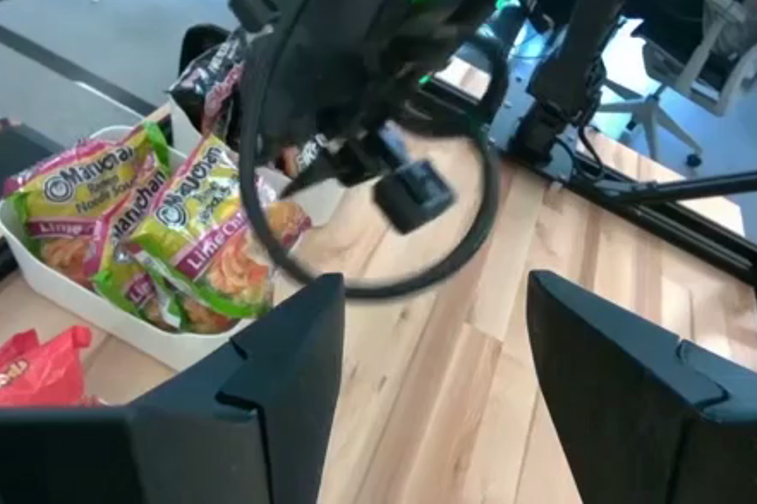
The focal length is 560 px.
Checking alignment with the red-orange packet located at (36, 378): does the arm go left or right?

Left.

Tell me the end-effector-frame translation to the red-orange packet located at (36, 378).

Left 183 mm; down 121 mm; forward 130 mm.

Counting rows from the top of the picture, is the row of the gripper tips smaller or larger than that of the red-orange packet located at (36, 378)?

Smaller.

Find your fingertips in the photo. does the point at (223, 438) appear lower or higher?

Lower.

